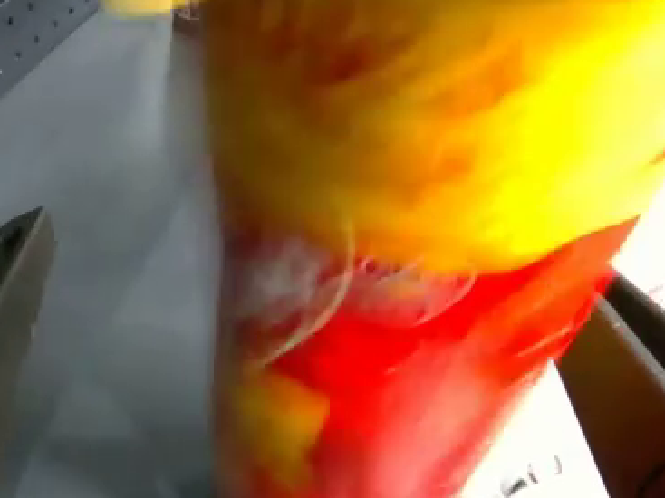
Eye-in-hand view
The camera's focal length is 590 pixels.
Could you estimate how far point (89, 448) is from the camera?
8.2 inches.
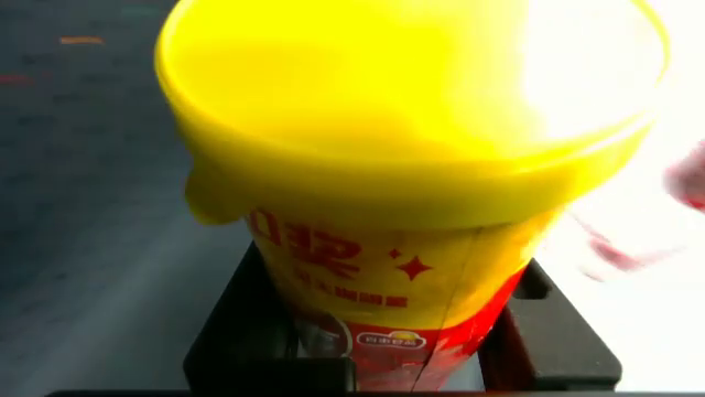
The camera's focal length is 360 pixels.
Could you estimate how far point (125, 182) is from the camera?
11.1 inches.
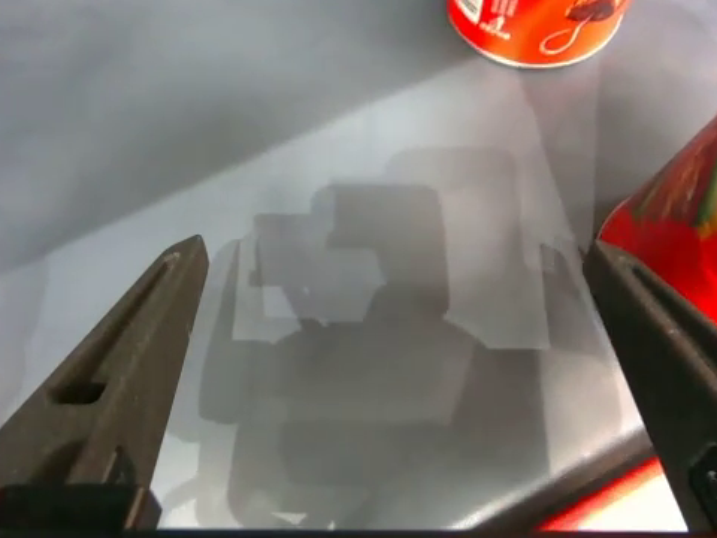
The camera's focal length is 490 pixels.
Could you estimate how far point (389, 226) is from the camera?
6.1 inches.
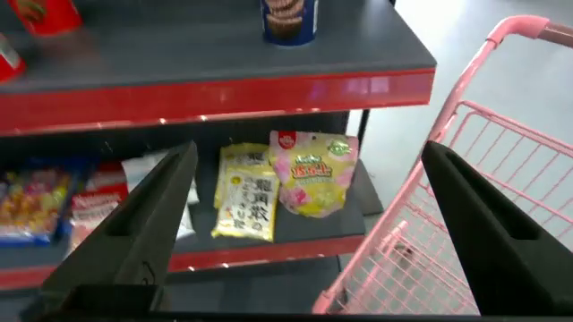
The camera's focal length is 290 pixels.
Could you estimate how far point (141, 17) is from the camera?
16.4 inches.
